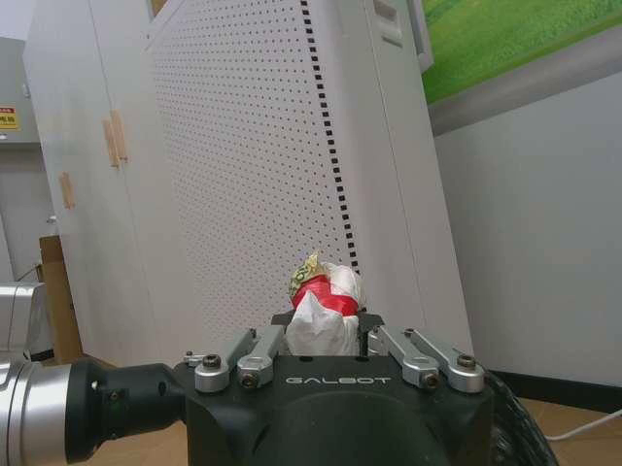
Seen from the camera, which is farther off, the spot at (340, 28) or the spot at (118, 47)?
the spot at (118, 47)
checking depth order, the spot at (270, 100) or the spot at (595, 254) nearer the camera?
the spot at (270, 100)
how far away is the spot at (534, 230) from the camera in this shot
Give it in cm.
82.9 centimetres
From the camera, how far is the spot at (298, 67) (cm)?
56.7 centimetres
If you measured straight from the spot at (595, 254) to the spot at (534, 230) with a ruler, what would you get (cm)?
12.0 centimetres
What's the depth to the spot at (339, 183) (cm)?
55.4 centimetres
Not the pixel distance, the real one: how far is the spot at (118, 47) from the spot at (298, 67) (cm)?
75.6 centimetres
